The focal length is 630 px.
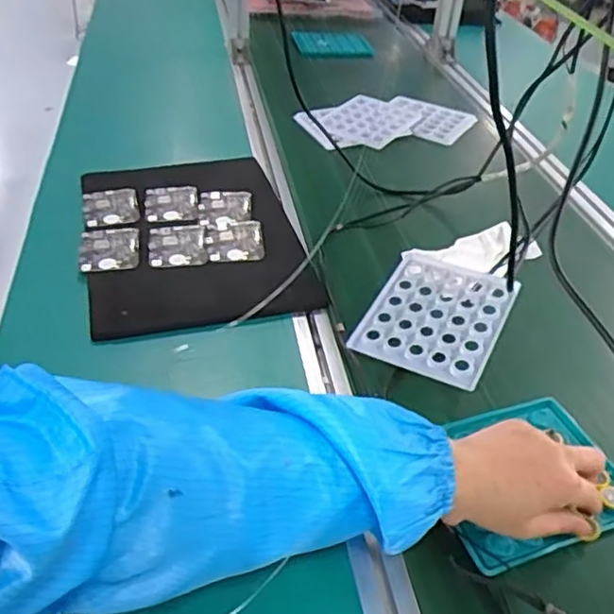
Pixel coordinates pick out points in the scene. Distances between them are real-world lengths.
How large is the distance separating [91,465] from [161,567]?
99 millimetres

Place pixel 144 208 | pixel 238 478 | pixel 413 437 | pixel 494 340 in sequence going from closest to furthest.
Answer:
pixel 238 478 < pixel 413 437 < pixel 494 340 < pixel 144 208

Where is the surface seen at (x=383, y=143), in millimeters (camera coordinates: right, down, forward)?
(132, -280, 1074)

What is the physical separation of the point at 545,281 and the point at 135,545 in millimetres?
558

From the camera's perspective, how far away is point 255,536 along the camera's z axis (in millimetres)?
387

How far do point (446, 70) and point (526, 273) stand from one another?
0.846 metres

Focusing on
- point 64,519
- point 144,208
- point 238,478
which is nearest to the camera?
point 64,519

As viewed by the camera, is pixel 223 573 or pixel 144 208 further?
pixel 144 208

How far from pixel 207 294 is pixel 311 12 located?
1.161 metres

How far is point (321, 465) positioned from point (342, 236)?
49.3 centimetres

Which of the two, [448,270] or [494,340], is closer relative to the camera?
[494,340]

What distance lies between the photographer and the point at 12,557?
11.31 inches

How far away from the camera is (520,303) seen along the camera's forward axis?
69.4cm

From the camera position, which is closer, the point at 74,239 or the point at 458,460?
the point at 458,460

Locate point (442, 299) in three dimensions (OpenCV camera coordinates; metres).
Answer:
(0.147, -0.008, 0.681)

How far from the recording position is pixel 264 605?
431mm

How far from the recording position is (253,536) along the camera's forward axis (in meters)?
0.386

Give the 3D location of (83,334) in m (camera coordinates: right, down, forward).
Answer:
(-0.227, 0.028, 0.639)

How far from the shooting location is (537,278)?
73.0 cm

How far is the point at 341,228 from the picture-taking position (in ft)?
2.753

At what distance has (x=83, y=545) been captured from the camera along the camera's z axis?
33.4 centimetres

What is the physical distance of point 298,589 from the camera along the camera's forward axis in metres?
0.439

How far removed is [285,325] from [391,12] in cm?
132.2
